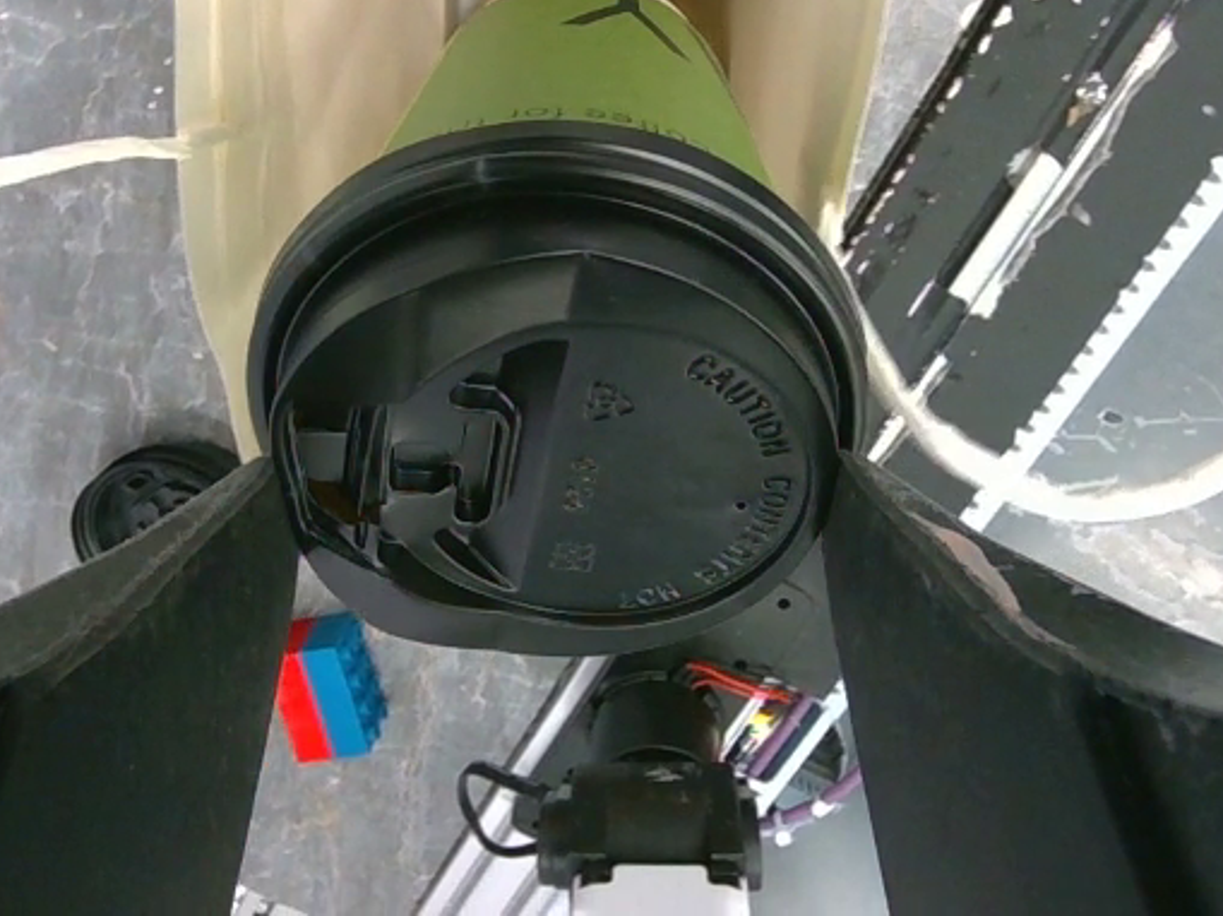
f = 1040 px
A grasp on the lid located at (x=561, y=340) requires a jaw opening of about 7.9cm.
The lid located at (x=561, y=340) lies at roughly 12.6cm from the camera.
